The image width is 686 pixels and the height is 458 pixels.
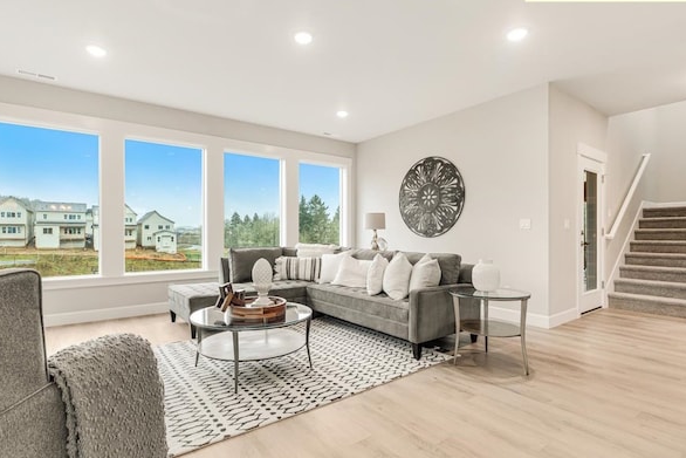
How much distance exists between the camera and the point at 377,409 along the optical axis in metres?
2.19

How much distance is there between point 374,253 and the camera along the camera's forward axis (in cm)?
423

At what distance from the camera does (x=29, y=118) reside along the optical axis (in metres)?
3.85

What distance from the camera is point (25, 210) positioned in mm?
3935

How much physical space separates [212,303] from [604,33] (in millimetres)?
4179

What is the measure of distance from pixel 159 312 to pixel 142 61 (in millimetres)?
2978

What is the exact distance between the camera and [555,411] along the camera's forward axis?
2177 mm

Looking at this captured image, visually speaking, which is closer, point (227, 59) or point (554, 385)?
point (554, 385)

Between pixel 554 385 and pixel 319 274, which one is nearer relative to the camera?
pixel 554 385

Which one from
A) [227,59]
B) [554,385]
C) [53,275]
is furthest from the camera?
[53,275]

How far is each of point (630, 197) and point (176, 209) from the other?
22.1ft

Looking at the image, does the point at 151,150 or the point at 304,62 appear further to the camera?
the point at 151,150

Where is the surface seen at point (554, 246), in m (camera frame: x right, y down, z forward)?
(2.33, 0.19, 4.06)

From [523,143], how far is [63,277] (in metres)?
5.54

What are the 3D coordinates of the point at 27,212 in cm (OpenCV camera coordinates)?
(-353, -18, 395)

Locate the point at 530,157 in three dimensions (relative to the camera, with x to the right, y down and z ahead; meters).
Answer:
(2.12, -0.81, 4.14)

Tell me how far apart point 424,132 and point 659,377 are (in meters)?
3.88

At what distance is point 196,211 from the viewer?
5.05 m

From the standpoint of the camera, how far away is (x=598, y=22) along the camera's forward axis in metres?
2.81

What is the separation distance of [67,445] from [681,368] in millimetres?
3909

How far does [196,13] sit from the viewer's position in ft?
8.71

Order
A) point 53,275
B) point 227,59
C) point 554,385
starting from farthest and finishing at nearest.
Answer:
point 53,275 > point 227,59 > point 554,385

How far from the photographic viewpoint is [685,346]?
3.42 metres
